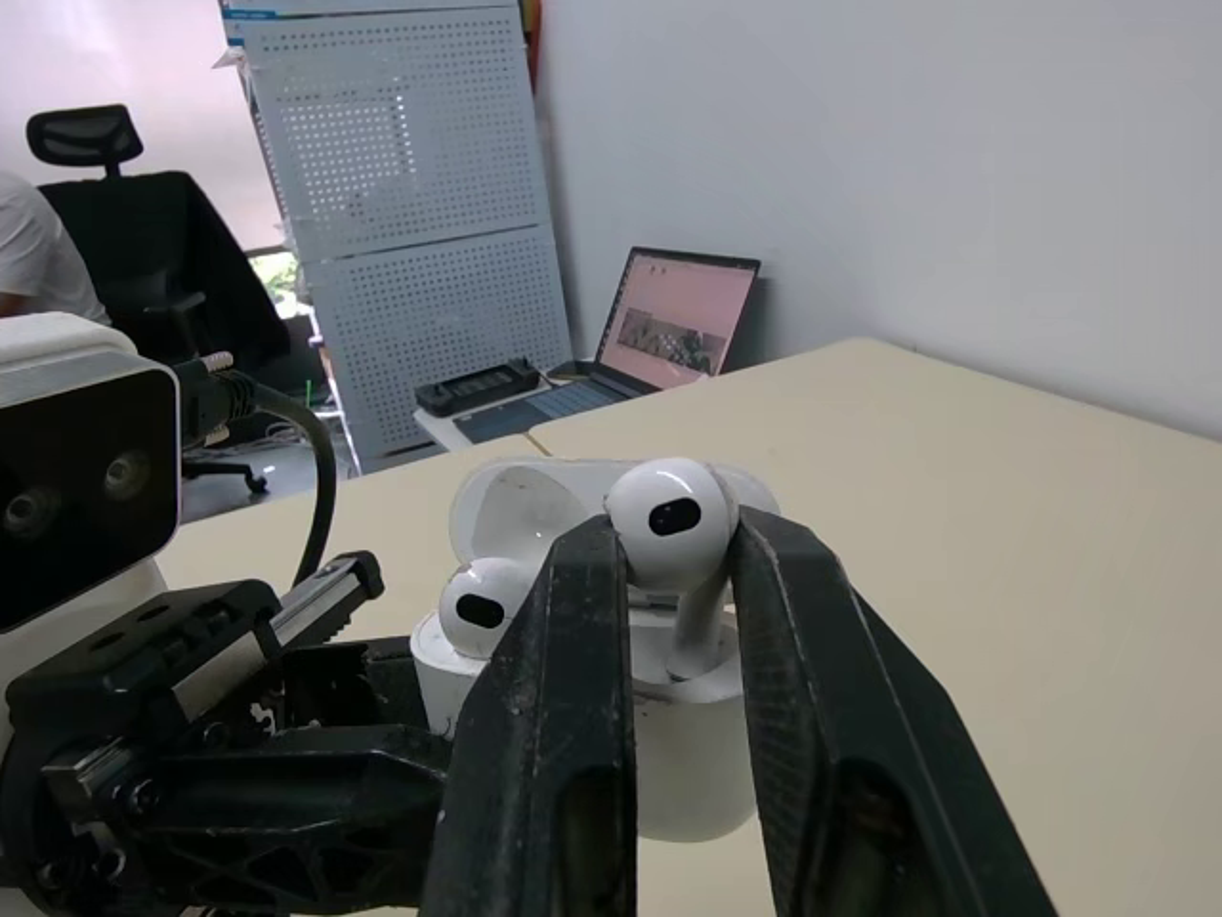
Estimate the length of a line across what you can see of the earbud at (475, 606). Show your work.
Real size ≈ 1.5 cm
Endpoints: (452, 646), (506, 558)
Size in pixels = √((506 - 452)² + (646 - 558)²) = 103 px
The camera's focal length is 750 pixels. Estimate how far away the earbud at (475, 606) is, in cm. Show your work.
Distance = focal length · real size / size in pixels = 750 · 1.5 / 103 = 10.9 cm
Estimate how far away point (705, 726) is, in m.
0.10
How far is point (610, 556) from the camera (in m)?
0.08
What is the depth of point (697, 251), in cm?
107.8
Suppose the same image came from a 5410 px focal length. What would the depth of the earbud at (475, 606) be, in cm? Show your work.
Distance = focal length · real size / size in pixels = 5410 · 1.5 / 103 = 78.8 cm
